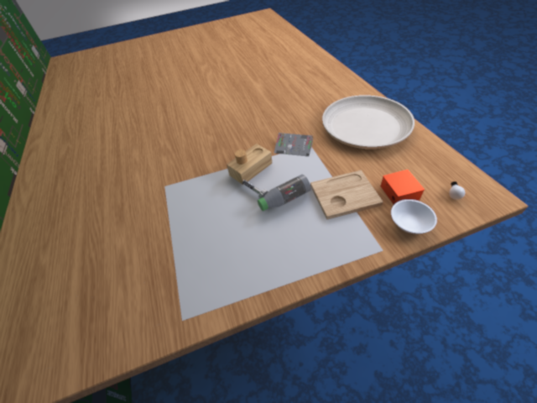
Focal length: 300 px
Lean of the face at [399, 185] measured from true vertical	90 degrees
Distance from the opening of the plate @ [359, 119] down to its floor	0.026 meters
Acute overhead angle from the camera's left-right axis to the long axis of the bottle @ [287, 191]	31 degrees
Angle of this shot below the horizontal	49 degrees
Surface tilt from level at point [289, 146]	19 degrees
